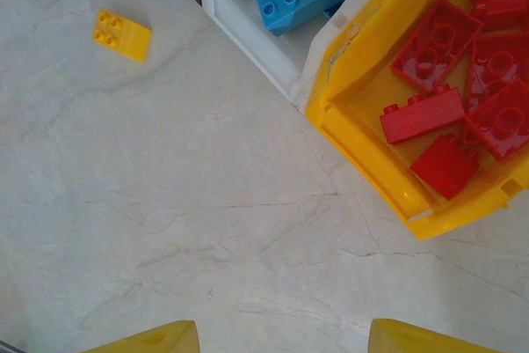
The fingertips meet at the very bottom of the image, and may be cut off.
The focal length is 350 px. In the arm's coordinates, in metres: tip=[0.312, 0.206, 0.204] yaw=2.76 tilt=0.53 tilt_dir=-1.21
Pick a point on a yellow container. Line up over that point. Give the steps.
Yellow container: at (356, 84)
Spot straight below the gripper: (371, 234)
Error right in the image ~ -0.006 m
Error up in the image ~ 0.107 m
Image right, in the arm's axes = (cos(yaw), sin(yaw)) = (cos(2.76), sin(2.76)) = (-0.928, 0.372)
Image up, in the arm's axes = (-sin(yaw), cos(yaw)) = (-0.372, -0.928)
Move = error right * image right + error up * image up = -0.006 * (-0.928, 0.372) + 0.107 * (-0.372, -0.928) = (-0.034, -0.102) m
New position = tip + move = (0.312, 0.206) + (-0.034, -0.102) = (0.278, 0.104) m
Length of the move = sqrt((-0.034)**2 + (-0.102)**2) = 0.108 m
Lined up to begin with (within 0.02 m)? 0.108 >= 0.02, so no
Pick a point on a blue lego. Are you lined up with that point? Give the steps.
Blue lego: at (284, 11)
Spot straight below the gripper: (371, 234)
Error right in the image ~ -0.051 m
Error up in the image ~ 0.155 m
Image right, in the arm's axes = (cos(yaw), sin(yaw)) = (cos(2.76), sin(2.76)) = (-0.928, 0.372)
Image up, in the arm's axes = (-sin(yaw), cos(yaw)) = (-0.372, -0.928)
Move = error right * image right + error up * image up = -0.051 * (-0.928, 0.372) + 0.155 * (-0.372, -0.928) = (-0.010, -0.163) m
New position = tip + move = (0.312, 0.206) + (-0.010, -0.163) = (0.302, 0.043) m
Length of the move = sqrt((-0.010)**2 + (-0.163)**2) = 0.163 m
Lined up (within 0.02 m)? 0.163 >= 0.02, so no
